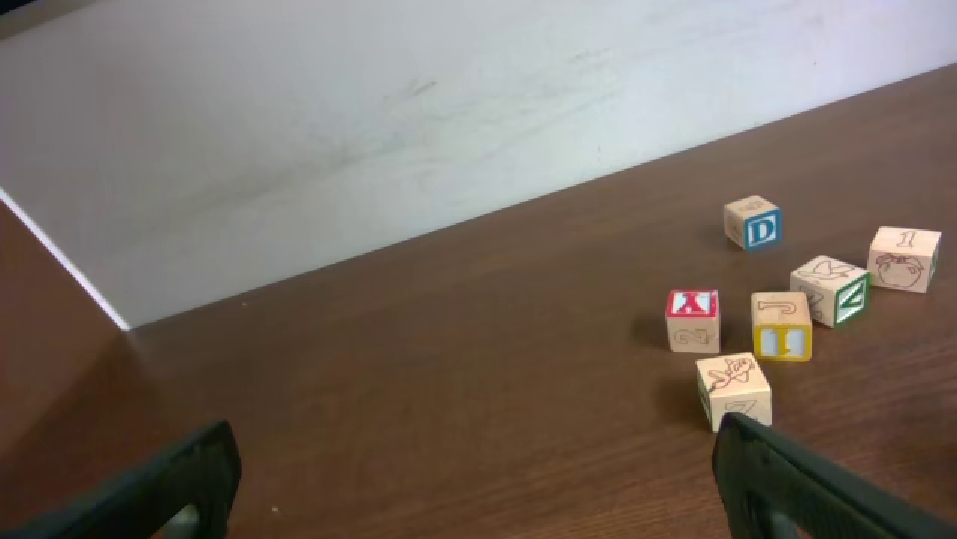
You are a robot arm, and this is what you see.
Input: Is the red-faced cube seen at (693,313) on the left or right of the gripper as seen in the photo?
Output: Right.
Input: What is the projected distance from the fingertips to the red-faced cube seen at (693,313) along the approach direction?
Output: Roughly 7.9 in.
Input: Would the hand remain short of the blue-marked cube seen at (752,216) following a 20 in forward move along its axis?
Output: No.
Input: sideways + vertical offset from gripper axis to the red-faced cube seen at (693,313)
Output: 5.4 in to the right; 3.6 in down.
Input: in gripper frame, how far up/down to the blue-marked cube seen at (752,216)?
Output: 2.3 in down.
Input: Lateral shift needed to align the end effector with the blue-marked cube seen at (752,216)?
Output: 8.5 in to the right.
